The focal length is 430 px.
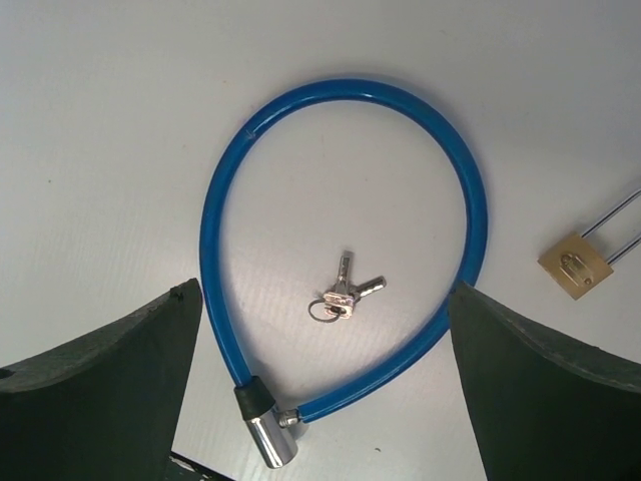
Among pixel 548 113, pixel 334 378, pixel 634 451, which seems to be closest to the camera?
pixel 634 451

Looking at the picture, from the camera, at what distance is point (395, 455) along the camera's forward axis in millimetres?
298

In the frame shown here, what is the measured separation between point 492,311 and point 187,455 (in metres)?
0.31

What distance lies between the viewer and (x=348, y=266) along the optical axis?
277 mm

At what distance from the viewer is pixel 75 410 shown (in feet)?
0.24

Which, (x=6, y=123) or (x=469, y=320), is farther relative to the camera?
(x=6, y=123)

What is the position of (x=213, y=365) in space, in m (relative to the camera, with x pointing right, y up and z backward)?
(-0.077, -0.090, -0.314)

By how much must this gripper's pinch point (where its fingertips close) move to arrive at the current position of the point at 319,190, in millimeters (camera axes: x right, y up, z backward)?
(-2, 48, -122)

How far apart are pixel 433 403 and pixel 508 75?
0.21 metres

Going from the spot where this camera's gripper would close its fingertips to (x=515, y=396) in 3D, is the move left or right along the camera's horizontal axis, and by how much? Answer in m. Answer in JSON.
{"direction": "right", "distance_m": 0.042}

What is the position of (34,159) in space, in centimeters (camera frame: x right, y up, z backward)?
(-20.5, 5.8, -31.2)

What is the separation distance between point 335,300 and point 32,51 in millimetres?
265

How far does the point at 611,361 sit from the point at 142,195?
287 millimetres

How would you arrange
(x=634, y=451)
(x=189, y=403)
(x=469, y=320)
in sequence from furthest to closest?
(x=189, y=403), (x=469, y=320), (x=634, y=451)

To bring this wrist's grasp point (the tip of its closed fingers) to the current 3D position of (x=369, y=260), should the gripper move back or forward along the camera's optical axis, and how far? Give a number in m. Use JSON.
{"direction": "forward", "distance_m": 0.124}

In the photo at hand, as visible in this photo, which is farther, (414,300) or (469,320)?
(414,300)

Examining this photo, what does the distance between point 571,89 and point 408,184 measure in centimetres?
10.1

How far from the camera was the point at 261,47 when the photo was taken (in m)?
0.26

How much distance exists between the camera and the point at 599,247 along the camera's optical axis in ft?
0.80

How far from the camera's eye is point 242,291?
29.7cm

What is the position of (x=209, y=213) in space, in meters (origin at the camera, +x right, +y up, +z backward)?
(-0.071, 0.017, -0.281)

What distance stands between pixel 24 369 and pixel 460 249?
230 mm

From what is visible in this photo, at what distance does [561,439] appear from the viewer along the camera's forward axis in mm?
77

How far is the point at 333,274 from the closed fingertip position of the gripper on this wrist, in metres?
0.13

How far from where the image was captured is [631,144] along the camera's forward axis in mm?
230

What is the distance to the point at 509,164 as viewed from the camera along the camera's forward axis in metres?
0.24

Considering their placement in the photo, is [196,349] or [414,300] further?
[196,349]
